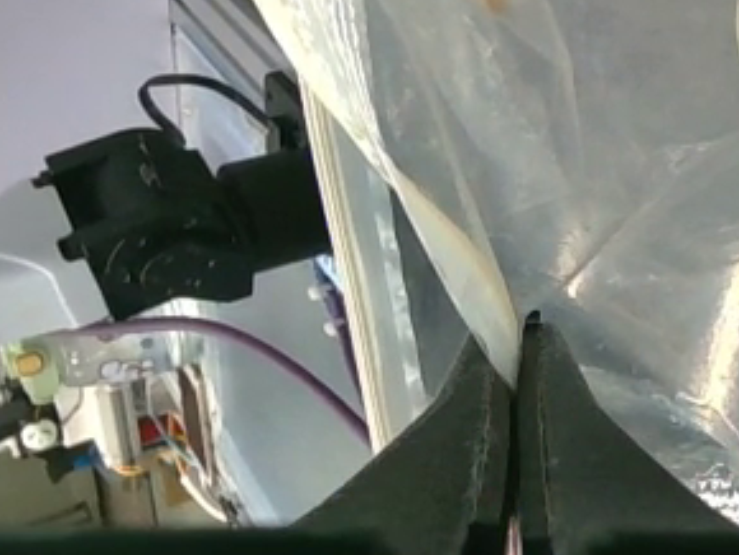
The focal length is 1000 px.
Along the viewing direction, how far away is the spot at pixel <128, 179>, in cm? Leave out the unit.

50.8

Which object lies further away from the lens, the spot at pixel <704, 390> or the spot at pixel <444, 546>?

spot at pixel <704, 390>

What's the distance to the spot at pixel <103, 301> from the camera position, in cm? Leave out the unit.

50.5

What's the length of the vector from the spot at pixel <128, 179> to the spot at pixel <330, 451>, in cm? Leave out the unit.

30.5

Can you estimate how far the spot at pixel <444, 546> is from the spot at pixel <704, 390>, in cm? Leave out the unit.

23.7

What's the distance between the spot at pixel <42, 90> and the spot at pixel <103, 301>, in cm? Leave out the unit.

35.1

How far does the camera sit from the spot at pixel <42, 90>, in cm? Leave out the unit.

79.7

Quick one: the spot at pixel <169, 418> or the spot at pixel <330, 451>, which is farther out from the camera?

spot at pixel <169, 418>

